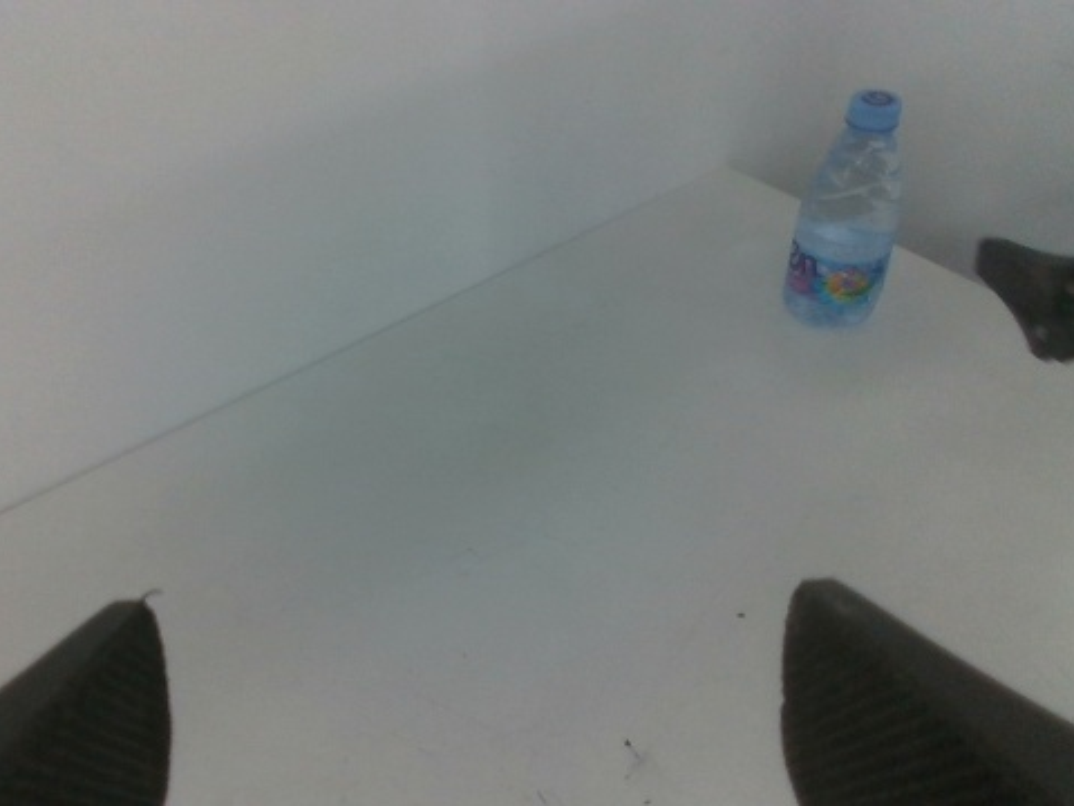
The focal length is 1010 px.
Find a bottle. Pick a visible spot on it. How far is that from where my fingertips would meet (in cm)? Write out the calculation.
Where the fingertips would meet: pixel (477, 666), depth: about 11.9 cm
Bottle: pixel (844, 213), depth: about 67.1 cm
Forward = object depth - fingertip depth = 67.1 - 11.9 = 55.2 cm
Right of the fingertips: about 26.0 cm
Down from the fingertips: about -15.5 cm
Straight-line distance = sqrt(forward^2 + right^2 + down^2) = sqrt(55.2^2 + 26.0^2 + (-15.5)^2) = 63.0 cm
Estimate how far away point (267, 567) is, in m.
0.600
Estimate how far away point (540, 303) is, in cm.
77.3
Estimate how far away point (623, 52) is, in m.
0.767
